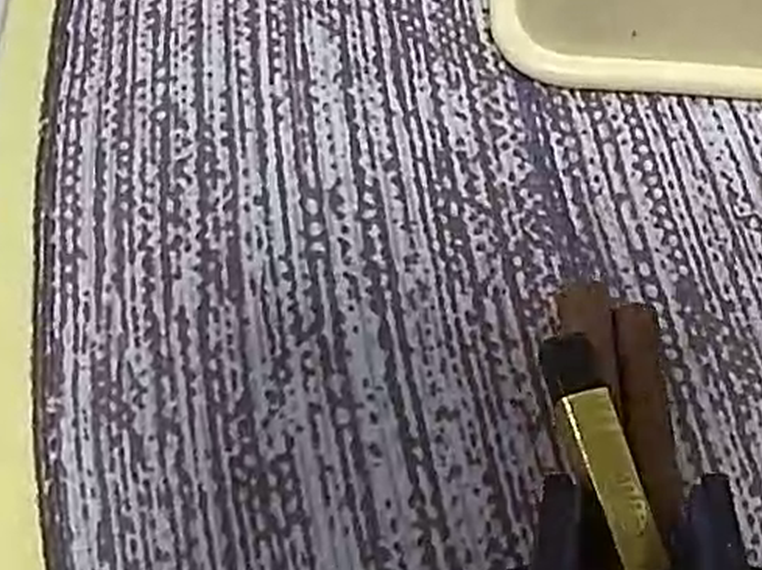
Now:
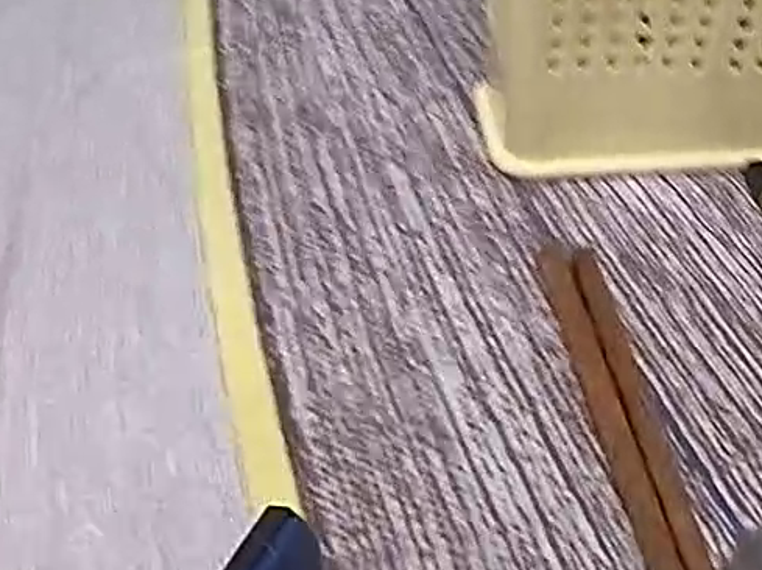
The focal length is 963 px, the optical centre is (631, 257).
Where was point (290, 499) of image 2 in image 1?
out of view
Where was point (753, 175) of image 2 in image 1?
out of view
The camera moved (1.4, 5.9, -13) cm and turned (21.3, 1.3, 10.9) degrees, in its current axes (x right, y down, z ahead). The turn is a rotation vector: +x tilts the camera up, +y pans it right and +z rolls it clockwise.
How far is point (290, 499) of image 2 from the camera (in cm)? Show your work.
Same point in image 1: out of view, so can't triangulate
Depth by eye ≈ 18.9 cm
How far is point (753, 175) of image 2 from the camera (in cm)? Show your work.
Same point in image 1: out of view, so can't triangulate
Depth by eye ≈ 30.8 cm
